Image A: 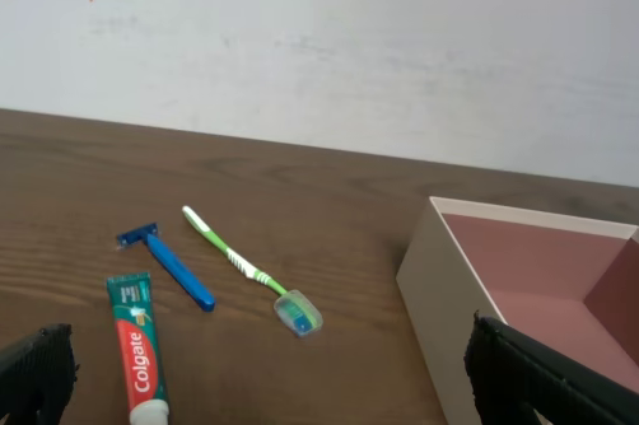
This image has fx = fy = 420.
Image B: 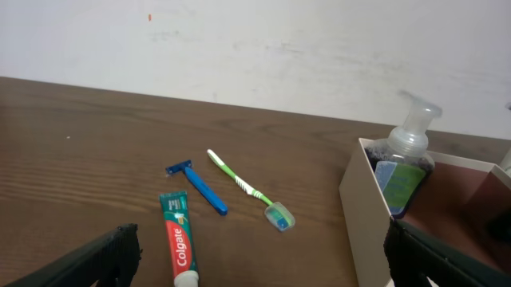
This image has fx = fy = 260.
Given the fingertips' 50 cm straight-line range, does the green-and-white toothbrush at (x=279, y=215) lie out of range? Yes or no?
No.
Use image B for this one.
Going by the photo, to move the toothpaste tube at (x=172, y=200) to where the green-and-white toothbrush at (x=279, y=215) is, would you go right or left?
Right.
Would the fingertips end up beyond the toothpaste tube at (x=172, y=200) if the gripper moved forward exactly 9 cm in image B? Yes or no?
No.
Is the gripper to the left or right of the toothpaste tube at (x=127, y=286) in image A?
Right.
